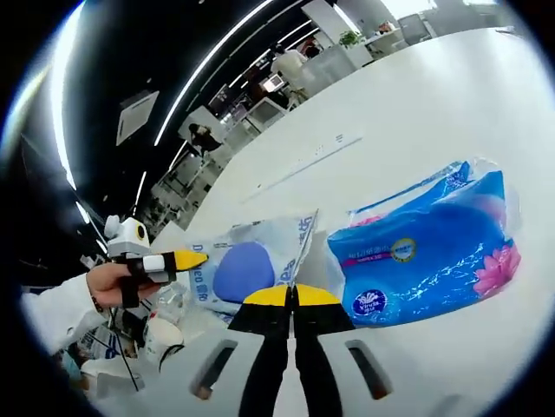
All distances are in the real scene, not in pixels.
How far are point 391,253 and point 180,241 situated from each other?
7.114 feet

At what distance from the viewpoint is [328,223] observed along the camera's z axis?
19.0 cm

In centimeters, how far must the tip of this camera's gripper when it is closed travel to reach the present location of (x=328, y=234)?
6.5

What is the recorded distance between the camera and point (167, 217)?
167.41 inches

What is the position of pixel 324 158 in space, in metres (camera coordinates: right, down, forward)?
(0.060, -0.071, 0.288)

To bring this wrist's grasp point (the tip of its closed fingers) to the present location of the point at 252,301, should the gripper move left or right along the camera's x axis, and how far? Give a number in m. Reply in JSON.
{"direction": "left", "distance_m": 0.029}

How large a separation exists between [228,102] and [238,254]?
3600 millimetres

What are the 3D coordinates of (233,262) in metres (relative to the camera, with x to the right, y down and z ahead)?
(-0.068, 0.075, 0.214)

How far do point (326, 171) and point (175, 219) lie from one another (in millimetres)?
5011

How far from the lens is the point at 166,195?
431.6cm

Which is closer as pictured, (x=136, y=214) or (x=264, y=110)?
(x=264, y=110)

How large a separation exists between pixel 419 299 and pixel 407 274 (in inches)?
0.79

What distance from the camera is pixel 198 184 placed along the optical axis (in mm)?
4345

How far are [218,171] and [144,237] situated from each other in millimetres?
4062

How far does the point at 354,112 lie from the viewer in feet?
1.08

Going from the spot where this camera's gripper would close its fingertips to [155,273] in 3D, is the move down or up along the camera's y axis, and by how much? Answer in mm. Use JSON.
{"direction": "down", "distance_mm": 45}

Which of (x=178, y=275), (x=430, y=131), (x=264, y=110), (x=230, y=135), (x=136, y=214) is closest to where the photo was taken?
(x=430, y=131)

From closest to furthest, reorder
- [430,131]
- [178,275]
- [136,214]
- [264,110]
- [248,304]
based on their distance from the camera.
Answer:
[248,304] → [430,131] → [178,275] → [264,110] → [136,214]

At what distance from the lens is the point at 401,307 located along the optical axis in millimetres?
84

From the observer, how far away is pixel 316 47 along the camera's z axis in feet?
13.32

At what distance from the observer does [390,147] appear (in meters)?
0.19

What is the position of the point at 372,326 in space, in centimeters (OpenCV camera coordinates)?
(5.7, 8.3, 9.3)

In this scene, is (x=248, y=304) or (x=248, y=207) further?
(x=248, y=207)

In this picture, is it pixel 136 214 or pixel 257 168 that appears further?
pixel 136 214

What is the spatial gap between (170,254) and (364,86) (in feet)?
1.89

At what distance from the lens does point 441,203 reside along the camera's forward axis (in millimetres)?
83

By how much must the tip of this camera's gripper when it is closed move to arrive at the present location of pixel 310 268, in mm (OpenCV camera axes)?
(11, 7, 39)
